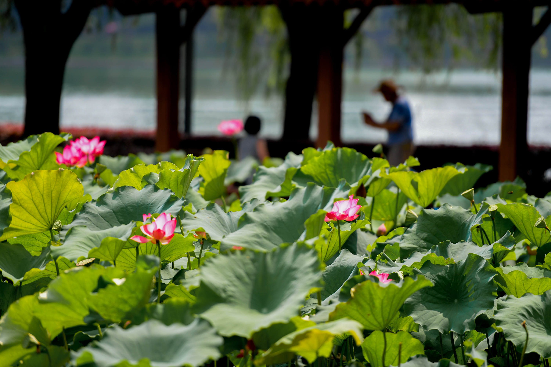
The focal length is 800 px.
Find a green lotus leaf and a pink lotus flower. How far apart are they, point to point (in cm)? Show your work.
Green lotus leaf: pixel (255, 288), depth ≈ 297.1 cm
Pink lotus flower: pixel (157, 230), depth ≈ 311.4 cm
Gap in the image plane ≈ 43.8 cm
Depth gap = 311.4 − 297.1 = 14.3 cm
Distance = √(gap in the image plane² + depth gap²) = √(43.8² + 14.3²) = 46.1 cm
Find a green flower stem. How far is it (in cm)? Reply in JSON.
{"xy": [159, 274], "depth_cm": 311.0}
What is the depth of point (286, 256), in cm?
299.3
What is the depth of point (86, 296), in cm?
295.6
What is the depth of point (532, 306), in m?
3.203
